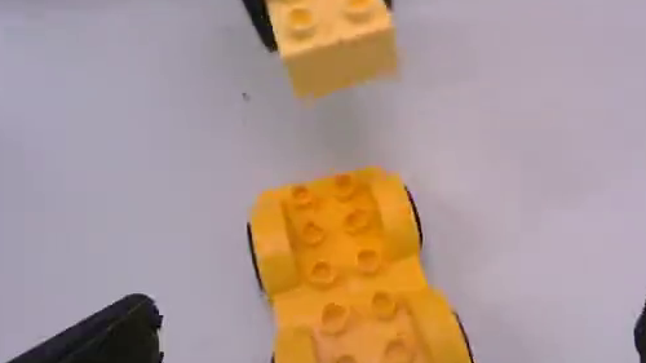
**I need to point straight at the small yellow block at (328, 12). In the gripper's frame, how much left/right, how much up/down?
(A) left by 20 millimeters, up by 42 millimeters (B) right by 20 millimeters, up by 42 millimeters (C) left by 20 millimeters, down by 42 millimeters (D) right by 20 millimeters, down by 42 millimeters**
A

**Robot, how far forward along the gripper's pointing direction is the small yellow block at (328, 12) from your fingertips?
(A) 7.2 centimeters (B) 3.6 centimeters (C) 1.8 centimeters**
A

